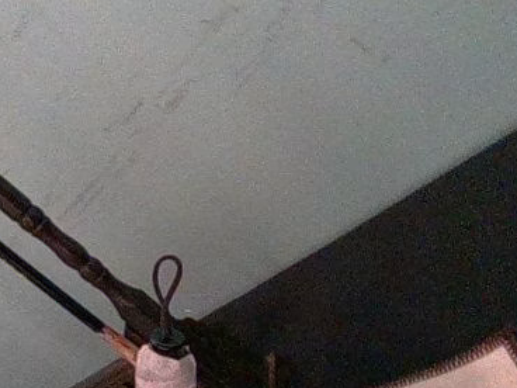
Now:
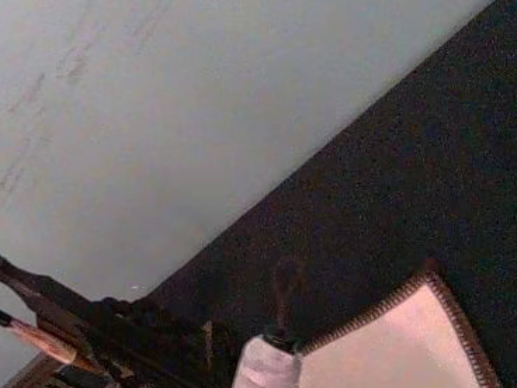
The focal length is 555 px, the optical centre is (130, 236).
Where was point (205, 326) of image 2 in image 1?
[269, 358]
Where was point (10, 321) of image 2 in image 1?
[101, 327]
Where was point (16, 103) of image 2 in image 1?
[111, 123]
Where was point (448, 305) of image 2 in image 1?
out of view
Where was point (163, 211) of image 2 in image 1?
[230, 242]
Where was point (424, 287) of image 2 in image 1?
[501, 349]
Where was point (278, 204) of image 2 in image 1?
[346, 250]
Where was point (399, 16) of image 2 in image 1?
[490, 90]
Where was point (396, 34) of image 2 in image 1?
[484, 107]
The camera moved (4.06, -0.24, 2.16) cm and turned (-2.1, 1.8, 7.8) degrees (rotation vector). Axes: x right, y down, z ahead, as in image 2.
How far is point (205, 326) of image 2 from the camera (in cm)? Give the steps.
In image 1: (269, 358)
Lens distortion: small
Corrected for the turn = (269, 358) rotated by (2.1, -1.8, -7.8) degrees = (263, 318)
Parallax in x = 263 − 205 = 58 px
Pixels from centre = 263 − 130 = 133 px
Depth = (focal length × move right − pixels from centre × move ahead) / parallax = (555 × 4.06 − 133 × 2.16) / 58 = (2253.3 − 287.28) / 58 = 1966.02 / 58 = 33.9 cm
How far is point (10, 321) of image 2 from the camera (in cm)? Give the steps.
In image 1: (101, 327)
Lens distortion: small
Corrected for the turn = (101, 327) rotated by (2.1, -1.8, -7.8) degrees = (95, 311)
Parallax in x = 95 − 10 = 85 px
Pixels from centre = 95 − 130 = -35 px
Depth = (focal length × move right − pixels from centre × move ahead) / parallax = (555 × 4.06 − (-35) × 2.16) / 85 = (2253.3 − (-75.6)) / 85 = 2328.9 / 85 = 27.4 cm
